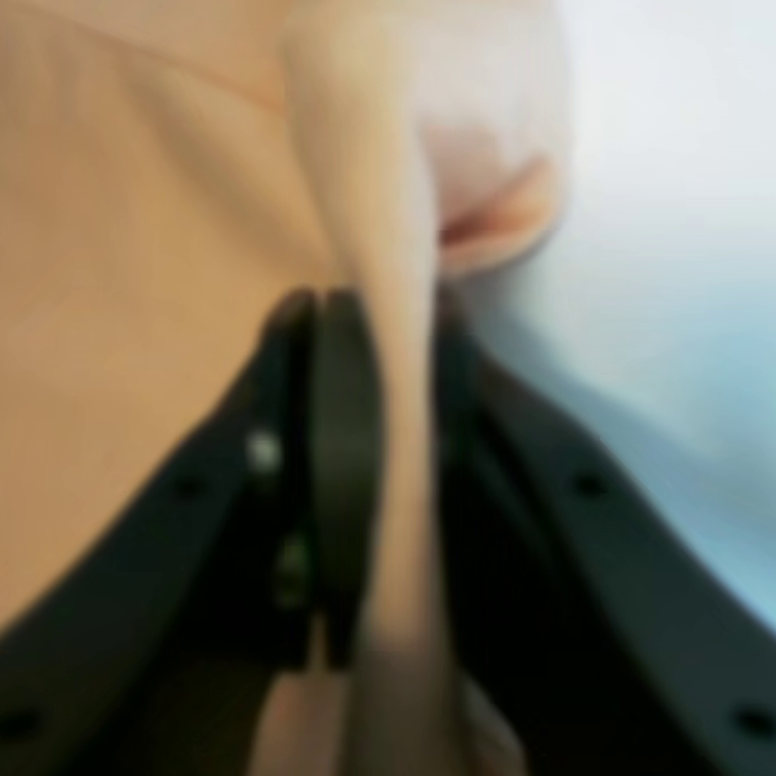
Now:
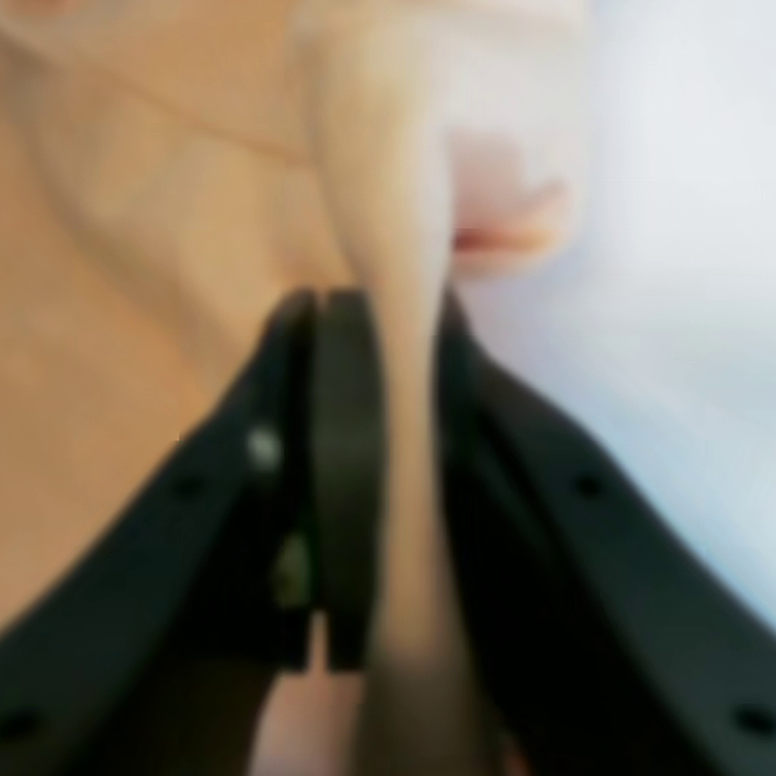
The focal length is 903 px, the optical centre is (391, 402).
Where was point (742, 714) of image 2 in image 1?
on the gripper
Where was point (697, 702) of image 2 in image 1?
on the gripper
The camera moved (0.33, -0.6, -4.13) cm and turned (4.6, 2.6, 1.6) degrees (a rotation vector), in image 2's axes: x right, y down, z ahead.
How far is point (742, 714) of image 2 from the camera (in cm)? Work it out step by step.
Same point in image 1: it moves with the camera, so can't triangulate
Depth ≈ 6.0 cm
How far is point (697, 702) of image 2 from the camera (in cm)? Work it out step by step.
Same point in image 1: it moves with the camera, so can't triangulate
Depth ≈ 6.0 cm
